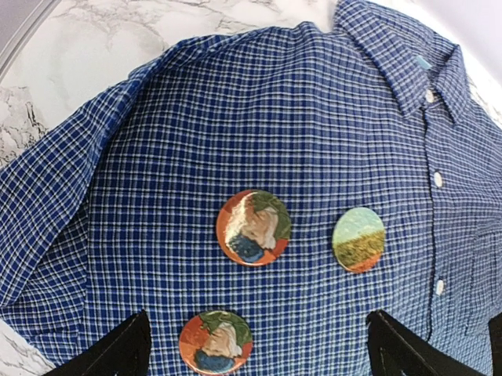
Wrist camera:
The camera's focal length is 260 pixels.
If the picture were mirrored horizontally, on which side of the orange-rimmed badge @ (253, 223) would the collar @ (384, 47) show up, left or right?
left
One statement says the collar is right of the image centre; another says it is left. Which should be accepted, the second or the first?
the first
